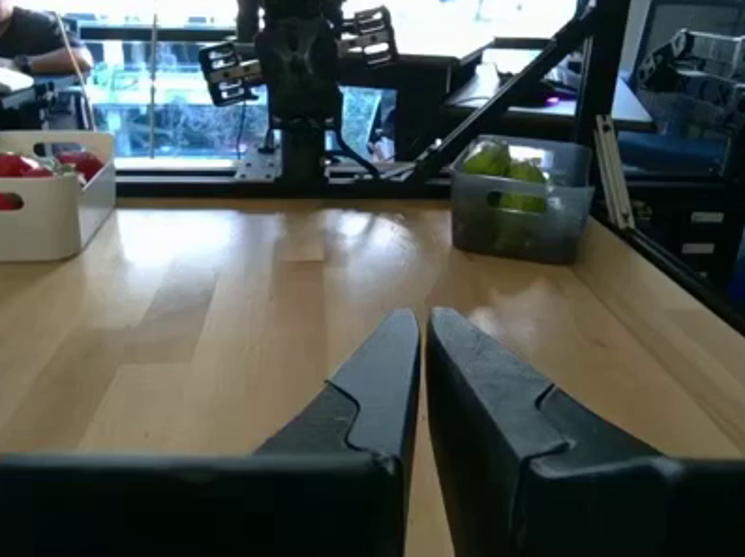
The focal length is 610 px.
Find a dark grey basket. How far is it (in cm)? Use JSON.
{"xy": [537, 237], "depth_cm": 59.7}
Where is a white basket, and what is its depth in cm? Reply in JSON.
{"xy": [40, 231], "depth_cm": 55.6}
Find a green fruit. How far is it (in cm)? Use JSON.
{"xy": [486, 162], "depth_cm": 65.8}
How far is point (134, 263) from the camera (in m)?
0.575
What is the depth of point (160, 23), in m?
3.354
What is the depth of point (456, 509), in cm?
8.0
